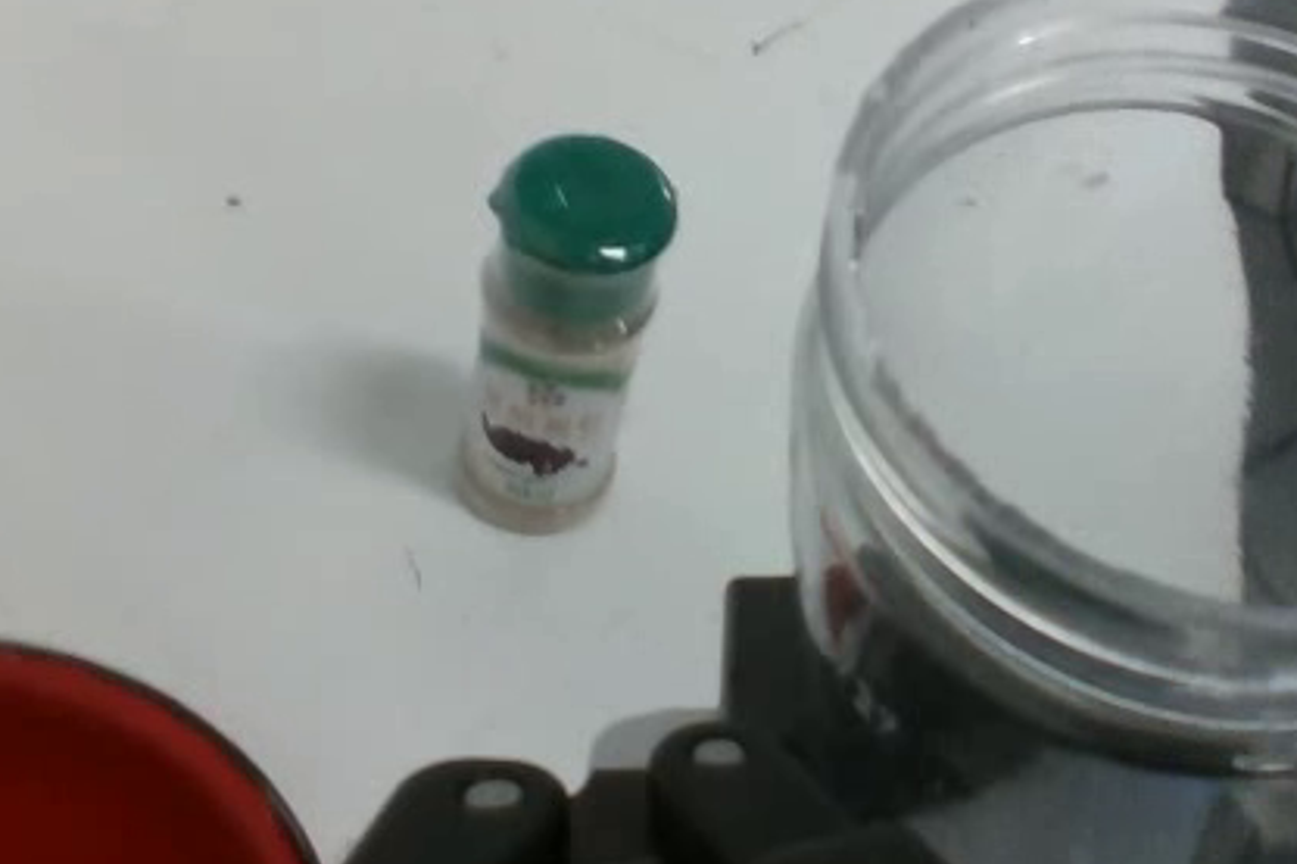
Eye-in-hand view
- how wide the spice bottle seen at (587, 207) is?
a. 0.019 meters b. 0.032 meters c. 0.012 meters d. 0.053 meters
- b. 0.032 meters
